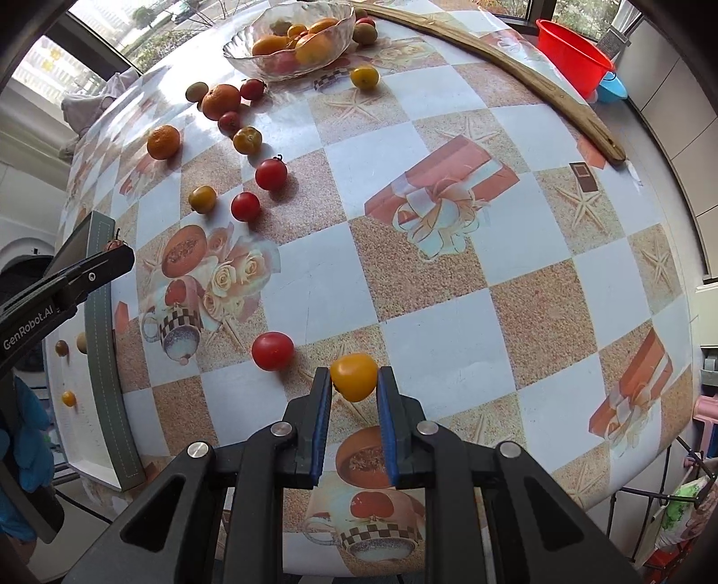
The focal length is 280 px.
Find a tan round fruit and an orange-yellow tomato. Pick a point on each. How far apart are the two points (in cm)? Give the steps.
Tan round fruit: pixel (203, 199), depth ≈ 17.0 cm
Orange-yellow tomato: pixel (355, 372), depth ≈ 11.3 cm
Offset in the image plane ≈ 15.2 cm
Depth offset = 17.0 - 11.3 = 5.7 cm
Total distance = sqrt(offset in the image plane^2 + depth offset^2) = sqrt(15.2^2 + 5.7^2) = 16.2 cm
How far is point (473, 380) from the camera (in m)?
0.139
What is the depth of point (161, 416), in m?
0.177
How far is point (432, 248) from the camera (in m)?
0.151
